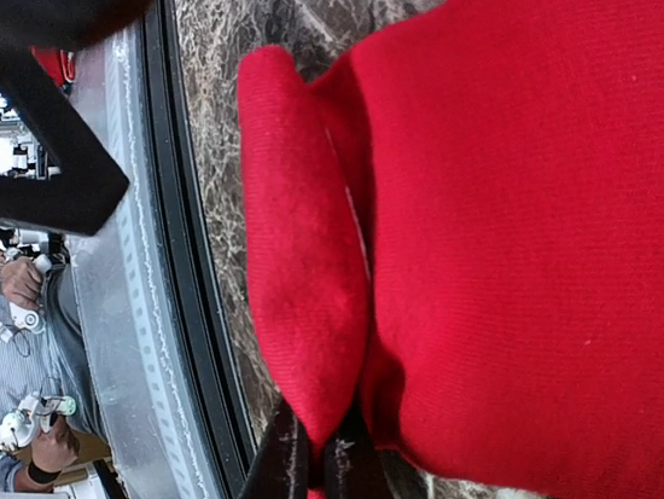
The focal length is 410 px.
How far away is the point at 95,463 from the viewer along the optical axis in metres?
0.732

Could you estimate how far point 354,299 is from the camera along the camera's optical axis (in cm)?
7.3

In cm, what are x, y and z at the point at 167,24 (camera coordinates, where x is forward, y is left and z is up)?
(16.1, 7.4, 10.4)

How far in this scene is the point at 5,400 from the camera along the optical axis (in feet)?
2.228

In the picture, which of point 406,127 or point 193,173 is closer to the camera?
point 406,127

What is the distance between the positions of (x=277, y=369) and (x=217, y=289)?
0.073 metres

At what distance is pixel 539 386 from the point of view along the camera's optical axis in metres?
0.051

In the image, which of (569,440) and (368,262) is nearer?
(569,440)

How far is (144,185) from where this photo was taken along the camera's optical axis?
19.3 cm

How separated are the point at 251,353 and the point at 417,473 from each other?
6.6cm

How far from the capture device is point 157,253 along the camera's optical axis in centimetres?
18.6

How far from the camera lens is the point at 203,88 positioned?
135 millimetres

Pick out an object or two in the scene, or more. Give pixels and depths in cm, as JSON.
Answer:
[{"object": "red sock", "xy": [518, 216], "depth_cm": 5.2}]

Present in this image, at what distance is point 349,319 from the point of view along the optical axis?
72 mm

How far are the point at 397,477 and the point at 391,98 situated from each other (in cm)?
7.7

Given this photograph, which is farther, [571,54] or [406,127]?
[406,127]

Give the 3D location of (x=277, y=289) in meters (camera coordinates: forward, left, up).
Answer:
(0.073, 0.010, -0.007)

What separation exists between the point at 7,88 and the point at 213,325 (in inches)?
4.11
